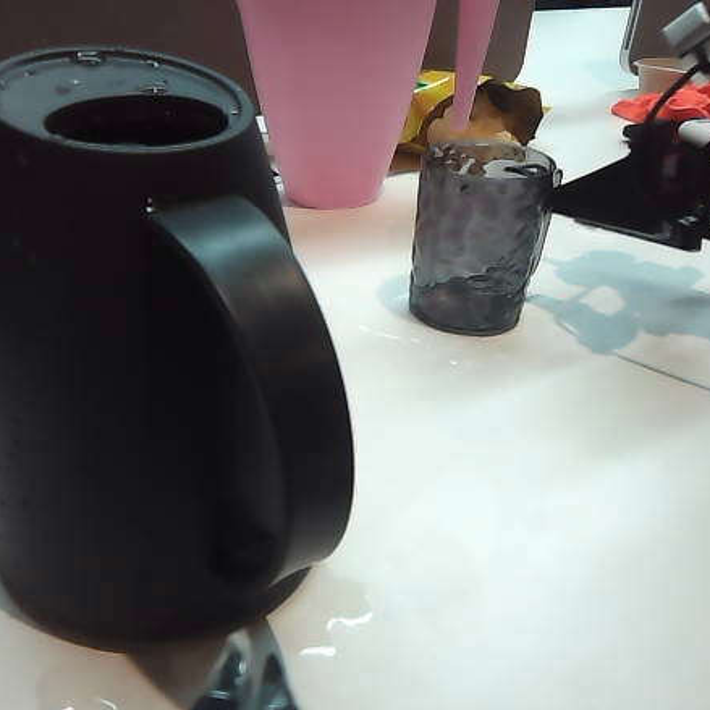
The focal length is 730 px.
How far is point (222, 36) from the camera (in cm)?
73.1
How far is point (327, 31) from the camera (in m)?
0.529
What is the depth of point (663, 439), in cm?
37.2
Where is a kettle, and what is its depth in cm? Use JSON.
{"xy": [122, 348], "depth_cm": 20.5}
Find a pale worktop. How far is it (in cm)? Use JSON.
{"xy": [565, 534], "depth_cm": 31.3}
